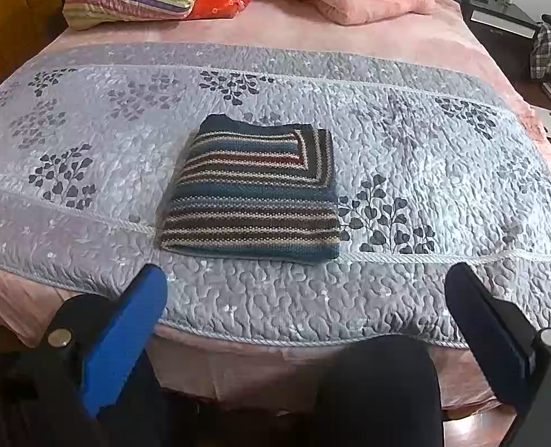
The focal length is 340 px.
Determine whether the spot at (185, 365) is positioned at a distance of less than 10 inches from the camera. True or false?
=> false
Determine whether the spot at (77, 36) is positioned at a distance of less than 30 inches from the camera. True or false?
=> false
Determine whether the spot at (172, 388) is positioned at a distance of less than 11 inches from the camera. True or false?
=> false
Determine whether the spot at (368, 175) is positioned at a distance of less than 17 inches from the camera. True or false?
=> false
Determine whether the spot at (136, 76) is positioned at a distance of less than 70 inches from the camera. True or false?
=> true
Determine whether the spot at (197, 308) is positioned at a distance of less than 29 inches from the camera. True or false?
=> true
